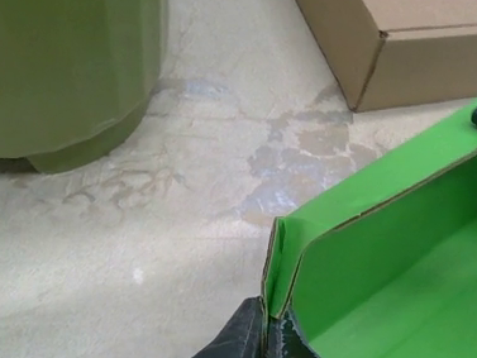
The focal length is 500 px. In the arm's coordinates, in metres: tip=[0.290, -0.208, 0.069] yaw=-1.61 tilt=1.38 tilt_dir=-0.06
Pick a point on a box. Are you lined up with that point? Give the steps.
Box: at (416, 23)
Where the gripper would land if lowered straight down: (269, 314)
Gap right in the picture ≈ 0.066 m
Gap up in the picture ≈ 0.151 m
Picture right, in the arm's axes = (cos(yaw), sin(yaw)) = (cos(-1.61), sin(-1.61)) = (-0.039, -0.999)
Picture up, in the arm's axes = (-sin(yaw), cos(yaw)) = (0.999, -0.039)
Move = gap right × picture right + gap up × picture up = 0.066 × (-0.039, -0.999) + 0.151 × (0.999, -0.039) = (0.148, -0.072) m
Target = tip + move = (0.290, -0.208) + (0.148, -0.072) = (0.438, -0.280) m
Length of the move = √(0.148² + (-0.072)²) = 0.165 m
Lined up (within 0.02 m)? 0.165 ≥ 0.02, so no
